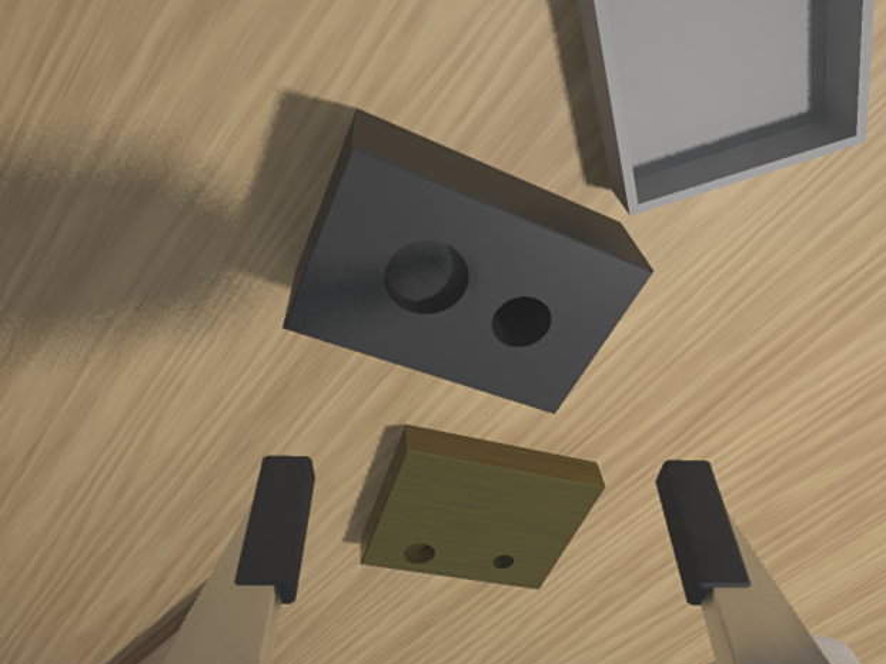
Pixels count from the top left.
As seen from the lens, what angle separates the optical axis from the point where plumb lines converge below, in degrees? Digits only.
34
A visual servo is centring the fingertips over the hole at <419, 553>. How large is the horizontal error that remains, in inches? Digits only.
4.8
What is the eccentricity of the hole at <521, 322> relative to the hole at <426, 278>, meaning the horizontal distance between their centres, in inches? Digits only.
1.1
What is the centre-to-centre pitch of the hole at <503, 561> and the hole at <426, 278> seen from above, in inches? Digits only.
5.4
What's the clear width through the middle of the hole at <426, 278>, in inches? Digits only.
0.8
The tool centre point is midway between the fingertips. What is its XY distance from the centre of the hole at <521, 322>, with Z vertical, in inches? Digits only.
0.7
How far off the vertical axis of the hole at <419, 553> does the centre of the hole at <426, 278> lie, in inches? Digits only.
5.0
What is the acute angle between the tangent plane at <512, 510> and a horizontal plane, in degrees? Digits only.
0
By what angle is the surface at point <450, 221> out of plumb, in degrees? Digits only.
90
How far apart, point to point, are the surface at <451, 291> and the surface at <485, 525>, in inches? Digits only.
4.2
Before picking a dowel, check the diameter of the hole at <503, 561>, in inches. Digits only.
0.3
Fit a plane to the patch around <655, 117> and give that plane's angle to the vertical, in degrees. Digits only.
90
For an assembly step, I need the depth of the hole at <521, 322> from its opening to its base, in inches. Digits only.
0.6
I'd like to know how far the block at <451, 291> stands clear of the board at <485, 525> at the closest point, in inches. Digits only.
1.5
